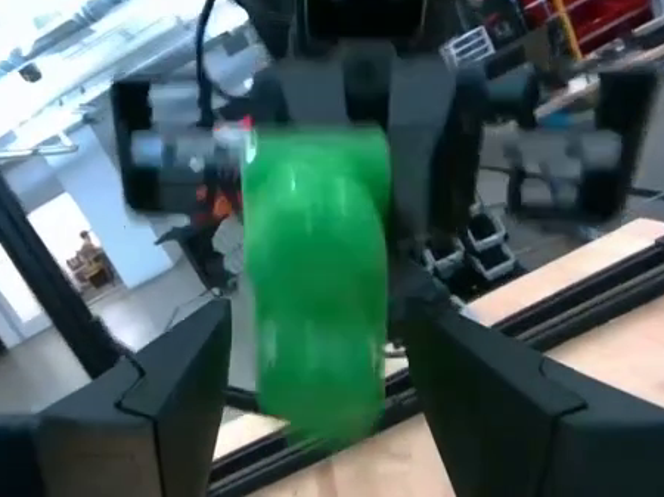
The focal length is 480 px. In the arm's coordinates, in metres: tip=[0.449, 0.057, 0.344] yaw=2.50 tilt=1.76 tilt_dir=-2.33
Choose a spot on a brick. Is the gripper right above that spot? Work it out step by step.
Brick: pixel (310, 261)
Spot straight below the gripper: (315, 316)
Offset right in the picture ~ 0.006 m
Offset up in the picture ~ -0.016 m (measured parallel to the ground, though from here the point appears above the landing spot)
Picture right, in the arm's axes = (cos(yaw), sin(yaw)) = (cos(2.50), sin(2.50)) = (-0.801, 0.598)
Picture up, in the arm's axes = (-sin(yaw), cos(yaw)) = (-0.598, -0.801)
Move = offset right * picture right + offset up * picture up = 0.006 * (-0.801, 0.598) + (-0.016) * (-0.598, -0.801) = (0.005, 0.016) m
Goal = tip + move = (0.449, 0.057) + (0.005, 0.016) = (0.454, 0.073) m
Length of the move = sqrt(0.005**2 + 0.016**2) = 0.017 m
Lined up (within 0.02 m)? 0.017 < 0.02, so yes
